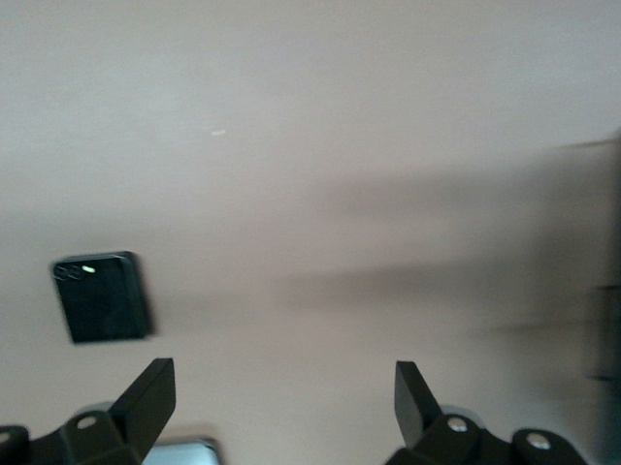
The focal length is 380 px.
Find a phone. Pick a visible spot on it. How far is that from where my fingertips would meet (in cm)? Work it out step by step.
Where the fingertips would meet: at (288, 370), depth ≈ 16.4 cm
Phone: at (100, 290), depth ≈ 32.8 cm
Ahead = object depth − fingertip depth = 32.8 − 16.4 = 16.4 cm
Right of the fingertips ≈ -17.6 cm
Down from the fingertips ≈ -1.0 cm
Distance = √(ahead² + right² + down²) = √(16.4² + (-17.6)² + (-1.0)²) = 24.1 cm
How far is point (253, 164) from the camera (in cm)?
30.7
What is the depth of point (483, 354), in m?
0.340
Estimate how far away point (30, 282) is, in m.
0.342
